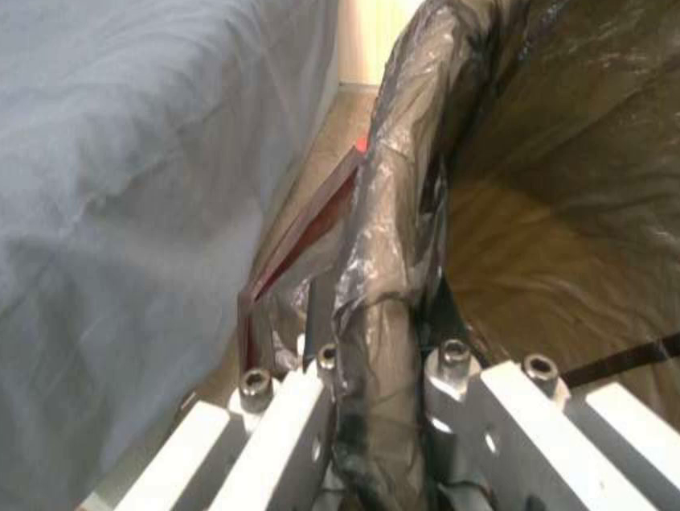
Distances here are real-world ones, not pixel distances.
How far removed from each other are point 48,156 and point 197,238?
0.122 metres

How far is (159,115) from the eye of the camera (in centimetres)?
33.1

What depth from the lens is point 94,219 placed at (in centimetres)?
27.1

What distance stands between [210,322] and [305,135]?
0.318 meters

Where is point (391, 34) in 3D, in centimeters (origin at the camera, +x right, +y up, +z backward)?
(11.1, 35.8, -84.5)

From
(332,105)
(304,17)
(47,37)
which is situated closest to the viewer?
(47,37)

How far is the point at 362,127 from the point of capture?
83.7cm

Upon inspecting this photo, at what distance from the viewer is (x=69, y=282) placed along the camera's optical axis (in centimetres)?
25.1

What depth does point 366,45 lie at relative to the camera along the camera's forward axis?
87.4 centimetres

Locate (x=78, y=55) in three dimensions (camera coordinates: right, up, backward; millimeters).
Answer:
(-254, 146, -372)

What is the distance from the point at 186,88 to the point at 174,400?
21.0 cm

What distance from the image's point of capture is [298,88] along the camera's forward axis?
1.851ft

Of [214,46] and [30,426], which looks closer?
[30,426]

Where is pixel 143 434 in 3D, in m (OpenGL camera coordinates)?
(-0.159, -0.108, -0.313)

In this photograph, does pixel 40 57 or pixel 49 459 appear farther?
pixel 40 57

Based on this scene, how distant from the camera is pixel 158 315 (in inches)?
12.32

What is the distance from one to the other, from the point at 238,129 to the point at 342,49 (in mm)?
548

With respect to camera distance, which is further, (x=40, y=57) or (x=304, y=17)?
(x=304, y=17)

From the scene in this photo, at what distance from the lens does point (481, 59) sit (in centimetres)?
16.1

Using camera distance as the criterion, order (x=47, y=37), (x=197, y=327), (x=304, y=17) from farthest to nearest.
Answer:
(x=304, y=17) > (x=47, y=37) > (x=197, y=327)

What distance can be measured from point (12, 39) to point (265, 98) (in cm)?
26.8

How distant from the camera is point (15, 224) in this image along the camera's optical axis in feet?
0.786

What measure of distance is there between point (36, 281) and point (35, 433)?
7.2 centimetres
